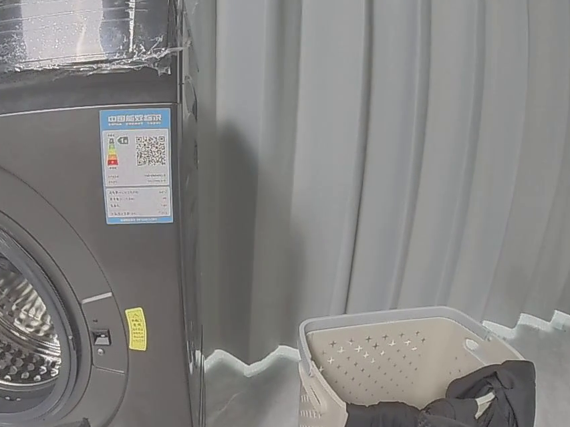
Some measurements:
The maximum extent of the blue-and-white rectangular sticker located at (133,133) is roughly 4 inches.
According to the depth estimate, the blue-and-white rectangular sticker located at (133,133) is 12 inches from the camera.
